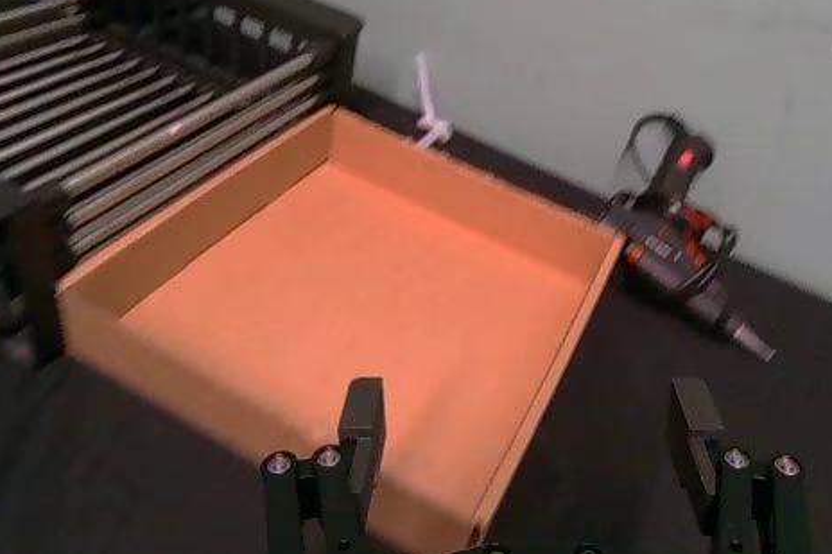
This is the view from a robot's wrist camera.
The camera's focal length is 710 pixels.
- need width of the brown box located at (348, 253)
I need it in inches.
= 7.9
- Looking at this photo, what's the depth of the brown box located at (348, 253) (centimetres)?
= 39.5
